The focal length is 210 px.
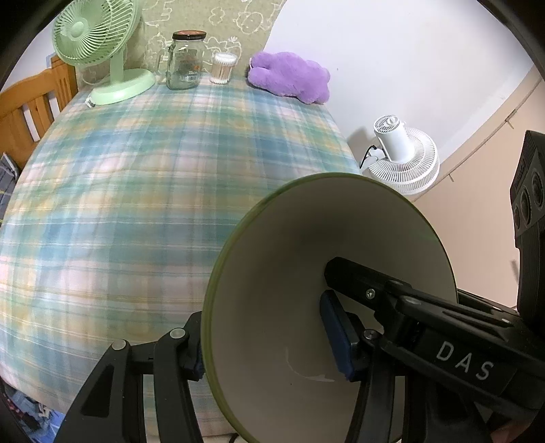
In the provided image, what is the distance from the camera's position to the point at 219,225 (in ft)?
0.817

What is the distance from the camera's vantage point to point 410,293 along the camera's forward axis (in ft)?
0.227

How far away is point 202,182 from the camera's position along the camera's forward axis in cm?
26.7

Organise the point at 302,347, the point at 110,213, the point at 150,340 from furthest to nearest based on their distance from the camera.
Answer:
the point at 110,213, the point at 150,340, the point at 302,347

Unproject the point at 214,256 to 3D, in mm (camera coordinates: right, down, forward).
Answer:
(-68, 22, 231)

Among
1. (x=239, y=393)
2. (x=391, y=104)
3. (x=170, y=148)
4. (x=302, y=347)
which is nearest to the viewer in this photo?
(x=239, y=393)

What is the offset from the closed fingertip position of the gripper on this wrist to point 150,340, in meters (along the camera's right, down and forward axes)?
(-0.127, 0.070, 0.037)

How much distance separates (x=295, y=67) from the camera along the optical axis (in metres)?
0.391

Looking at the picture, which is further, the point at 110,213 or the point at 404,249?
the point at 110,213

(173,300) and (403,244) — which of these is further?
(173,300)

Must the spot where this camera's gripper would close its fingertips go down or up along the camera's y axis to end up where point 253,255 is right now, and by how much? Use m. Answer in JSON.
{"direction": "up", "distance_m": 0.028}

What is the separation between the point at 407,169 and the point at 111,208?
766 mm

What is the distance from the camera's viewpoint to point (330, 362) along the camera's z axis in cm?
11.0

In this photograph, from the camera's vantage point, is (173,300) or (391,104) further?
(391,104)

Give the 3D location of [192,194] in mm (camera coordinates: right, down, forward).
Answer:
(-107, -56, 254)

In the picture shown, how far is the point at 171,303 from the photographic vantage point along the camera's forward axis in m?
0.192

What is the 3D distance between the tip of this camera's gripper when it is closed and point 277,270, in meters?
0.031

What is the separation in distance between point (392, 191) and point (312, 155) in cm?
31.1

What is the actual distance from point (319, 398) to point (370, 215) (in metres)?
0.109

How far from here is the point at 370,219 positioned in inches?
4.14

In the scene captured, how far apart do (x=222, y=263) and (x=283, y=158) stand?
312 mm

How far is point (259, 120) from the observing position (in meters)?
0.370

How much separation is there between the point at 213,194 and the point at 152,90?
1.104ft

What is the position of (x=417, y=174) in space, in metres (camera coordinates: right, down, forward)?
(0.459, -0.203, 0.536)

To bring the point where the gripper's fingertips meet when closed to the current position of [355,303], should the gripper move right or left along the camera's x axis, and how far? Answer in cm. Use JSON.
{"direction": "right", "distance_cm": 5.1}

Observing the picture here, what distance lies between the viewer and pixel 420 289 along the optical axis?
0.099m

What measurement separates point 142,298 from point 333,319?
191 mm
